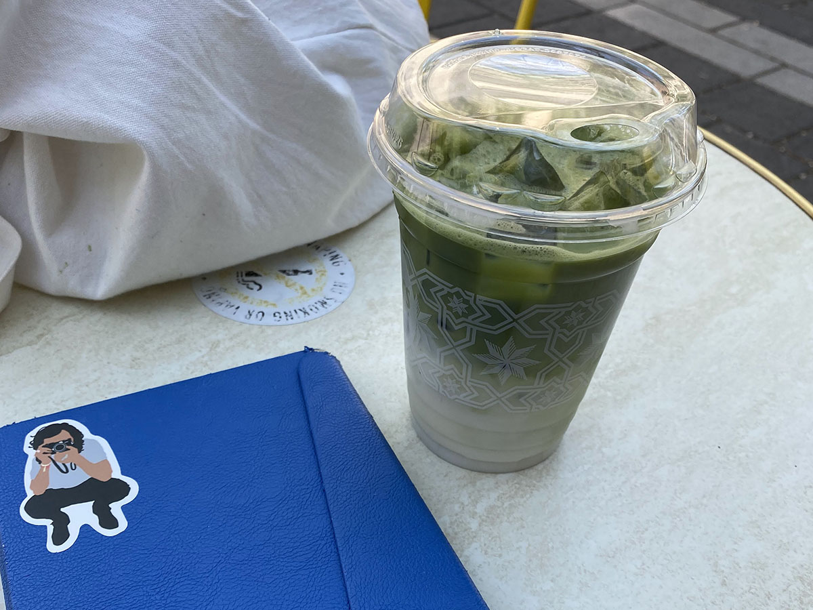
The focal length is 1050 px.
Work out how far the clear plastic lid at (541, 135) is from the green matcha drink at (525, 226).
approx. 2.8 cm
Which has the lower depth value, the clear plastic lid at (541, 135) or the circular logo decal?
the clear plastic lid
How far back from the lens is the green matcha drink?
approx. 29.7 cm
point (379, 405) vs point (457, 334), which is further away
point (379, 405)
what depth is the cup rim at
approx. 29.5 cm
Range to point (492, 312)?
approx. 32.0 cm
